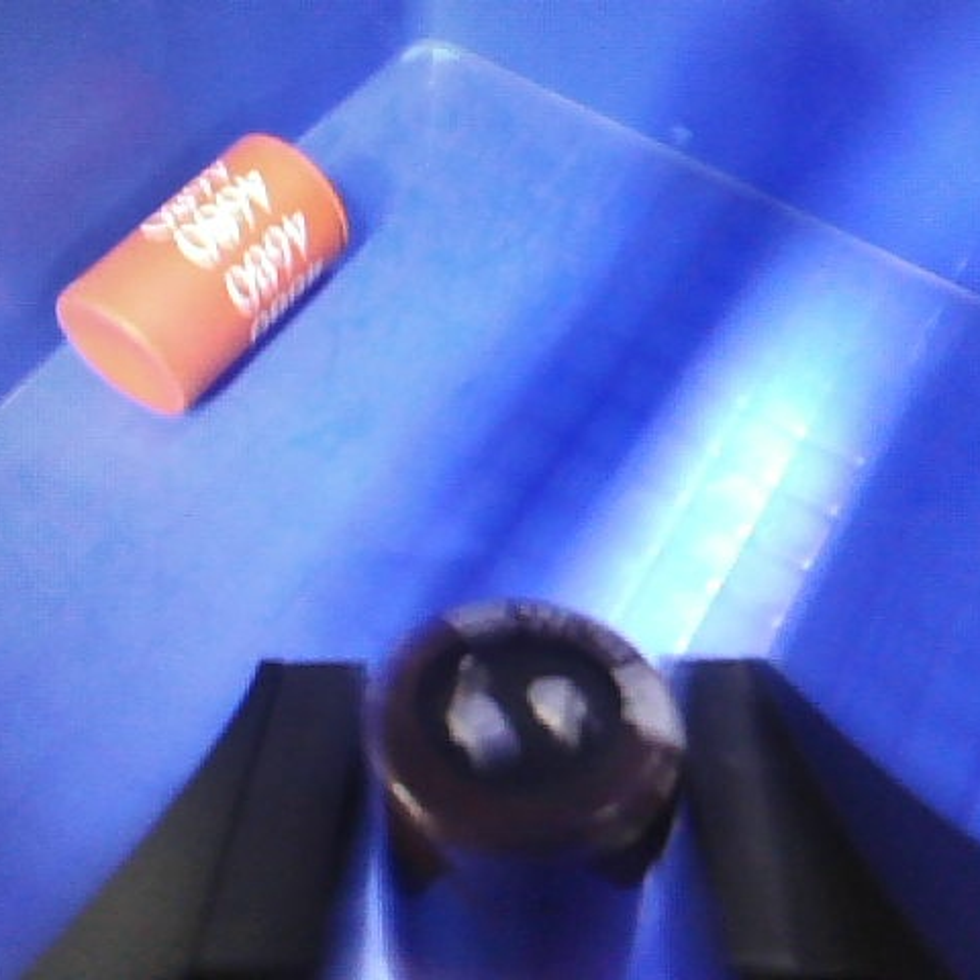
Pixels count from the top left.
(1) If the image were mirrored left to right before planning, on which side, right or left, would the orange cylinder seen at (207, 268) appear?
a. left
b. right
Solution: b
(2) If the picture were mirrored vertically, on which side of the orange cylinder seen at (207, 268) would the cylindrical capacitor show up, left or right?
a. right
b. left
Solution: a
(3) First claim: the cylindrical capacitor is closer to the camera than the orange cylinder seen at (207, 268). Second claim: the orange cylinder seen at (207, 268) is closer to the camera than the cylindrical capacitor. Which should be accepted, the second claim or the first claim?
a. the second claim
b. the first claim
Solution: b
